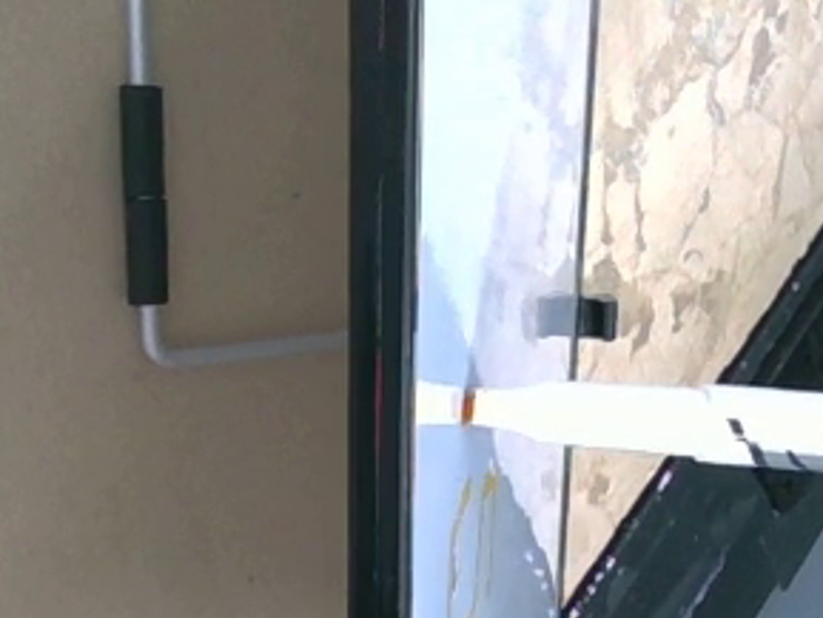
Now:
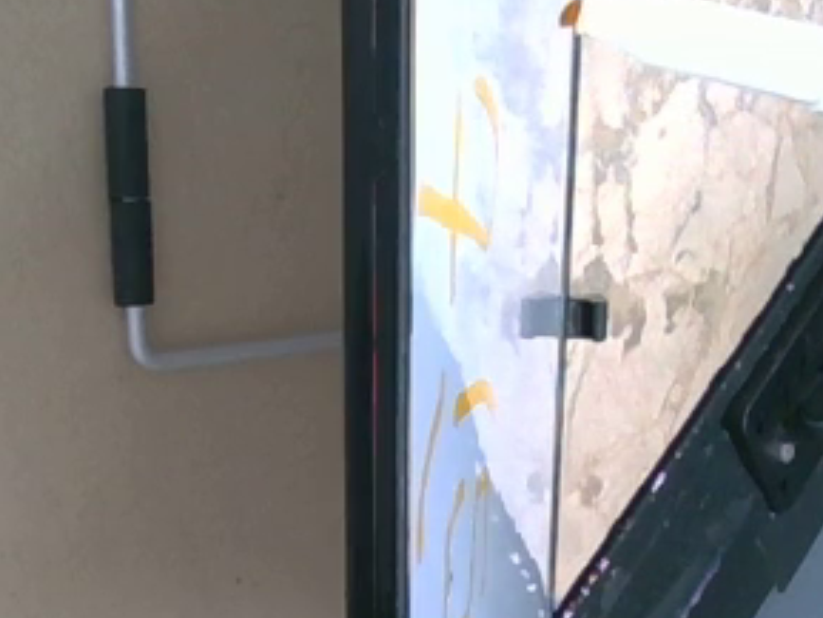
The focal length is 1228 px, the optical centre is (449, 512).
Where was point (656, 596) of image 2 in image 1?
[661, 595]
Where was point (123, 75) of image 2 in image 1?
[140, 73]
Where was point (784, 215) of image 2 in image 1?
[790, 213]
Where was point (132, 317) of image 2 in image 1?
[146, 316]
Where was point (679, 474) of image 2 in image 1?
[684, 473]
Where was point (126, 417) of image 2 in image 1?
[141, 416]
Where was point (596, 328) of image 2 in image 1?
[606, 328]
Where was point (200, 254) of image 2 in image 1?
[215, 253]
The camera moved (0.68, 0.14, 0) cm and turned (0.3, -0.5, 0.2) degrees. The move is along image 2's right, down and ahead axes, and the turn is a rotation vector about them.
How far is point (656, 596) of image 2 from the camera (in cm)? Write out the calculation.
Same point in image 1: (661, 595)
Lens distortion: small
Without the rotation = (661, 595) rotated by (-0.3, 0.5, -0.2) degrees = (672, 601)
Parallax in x = 672 - 656 = 16 px
Pixels from centre = 672 - 449 = 223 px
Depth = (focal length × move right - pixels from centre × move ahead) / parallax = (1228 × 0.68 - 223 × 0) / 16 = (835.04 - 0) / 16 = 835.04 / 16 = 52.2 cm
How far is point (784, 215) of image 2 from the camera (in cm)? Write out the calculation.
Same point in image 1: (790, 213)
Lens distortion: small
Without the rotation = (790, 213) rotated by (-0.3, 0.5, -0.2) degrees = (800, 218)
Parallax in x = 800 - 784 = 16 px
Pixels from centre = 800 - 449 = 351 px
Depth = (focal length × move right - pixels from centre × move ahead) / parallax = (1228 × 0.68 - 351 × 0) / 16 = (835.04 - 0) / 16 = 835.04 / 16 = 52.2 cm
